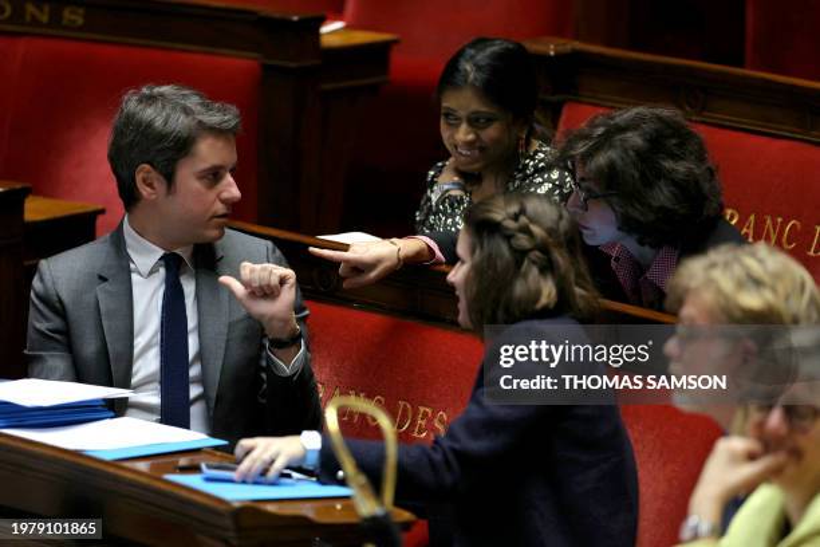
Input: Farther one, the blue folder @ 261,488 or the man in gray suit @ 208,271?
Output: The man in gray suit
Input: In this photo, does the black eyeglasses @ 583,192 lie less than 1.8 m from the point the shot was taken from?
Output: No
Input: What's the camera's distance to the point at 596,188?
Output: 4.35 m
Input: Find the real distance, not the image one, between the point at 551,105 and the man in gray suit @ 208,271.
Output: 1.31 m
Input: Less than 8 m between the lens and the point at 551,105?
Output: Yes
